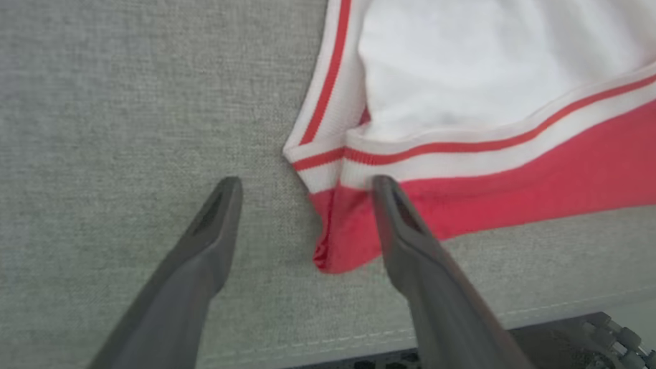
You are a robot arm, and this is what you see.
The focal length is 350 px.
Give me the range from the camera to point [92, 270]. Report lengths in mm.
Depth: 104 millimeters.
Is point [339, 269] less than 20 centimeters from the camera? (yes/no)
yes
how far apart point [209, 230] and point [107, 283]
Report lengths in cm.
They're about 5.1 centimeters apart.
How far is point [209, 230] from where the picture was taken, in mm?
It's roughly 83 millimeters from the lens.
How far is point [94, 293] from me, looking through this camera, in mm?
It's roughly 105 millimeters from the lens.
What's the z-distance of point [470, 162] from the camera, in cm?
I'd estimate 13.2 centimeters.
